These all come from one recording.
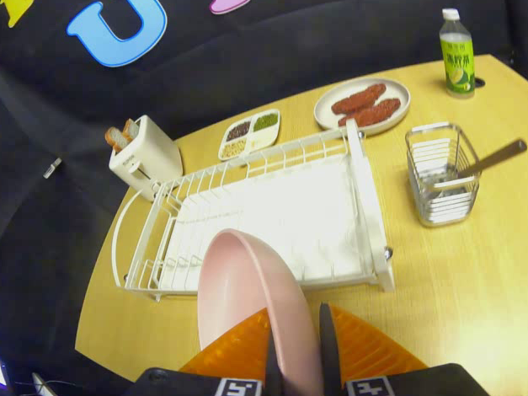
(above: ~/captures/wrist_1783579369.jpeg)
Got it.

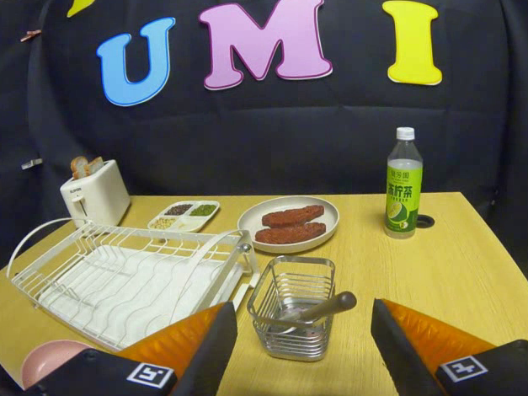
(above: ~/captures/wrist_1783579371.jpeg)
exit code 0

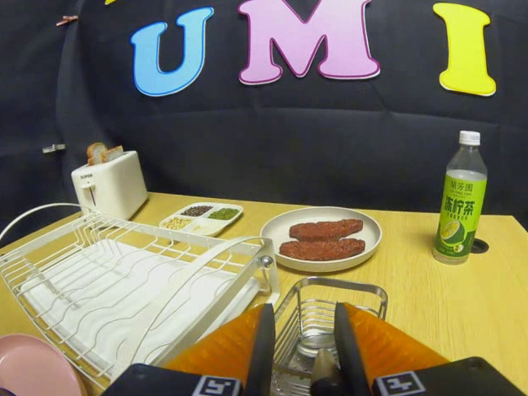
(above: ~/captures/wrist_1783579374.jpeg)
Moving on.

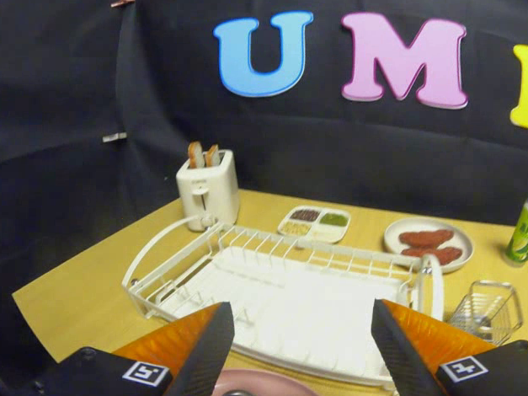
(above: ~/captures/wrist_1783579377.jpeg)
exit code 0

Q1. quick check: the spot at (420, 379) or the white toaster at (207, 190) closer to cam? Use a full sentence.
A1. In the comparison between the spot at (420, 379) and the white toaster at (207, 190), the closer to the camera is the spot at (420, 379).

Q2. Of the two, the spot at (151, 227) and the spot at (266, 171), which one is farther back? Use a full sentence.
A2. Ranking the spot at (151, 227) and the spot at (266, 171) by depth, the farther comes out as the spot at (266, 171).

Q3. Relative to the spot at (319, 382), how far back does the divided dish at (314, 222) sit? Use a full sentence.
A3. From the viewpoint, the divided dish at (314, 222) is farther than the spot at (319, 382) by approximately 38.2cm.

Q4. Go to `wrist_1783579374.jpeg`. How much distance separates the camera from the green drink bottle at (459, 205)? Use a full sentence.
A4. From where the picture was taken, the green drink bottle at (459, 205) is about 29.7cm away.

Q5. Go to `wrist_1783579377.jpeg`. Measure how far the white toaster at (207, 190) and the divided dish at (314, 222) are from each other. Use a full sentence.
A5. The distance from the white toaster at (207, 190) to the divided dish at (314, 222) is 26.0cm.

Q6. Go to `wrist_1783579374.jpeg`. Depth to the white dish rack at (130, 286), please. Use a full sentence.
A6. The estimated depth of the white dish rack at (130, 286) from the camera is 33.7cm.

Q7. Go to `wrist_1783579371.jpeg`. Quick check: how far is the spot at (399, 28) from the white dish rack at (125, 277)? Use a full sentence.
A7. The spot at (399, 28) and the white dish rack at (125, 277) are 89.9cm apart.

